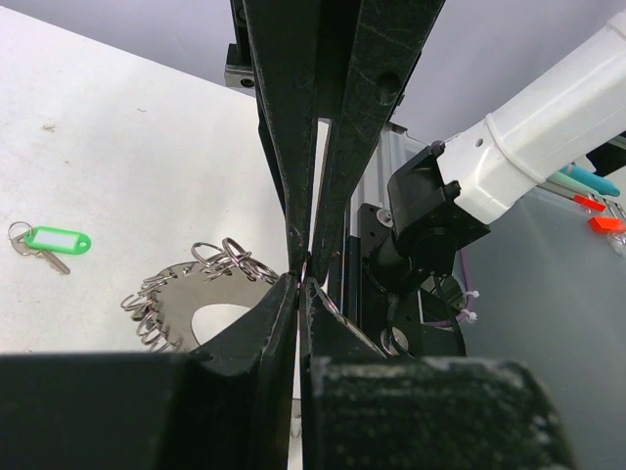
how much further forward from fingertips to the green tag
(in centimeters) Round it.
12 centimeters
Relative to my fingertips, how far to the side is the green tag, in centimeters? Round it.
22 centimeters left
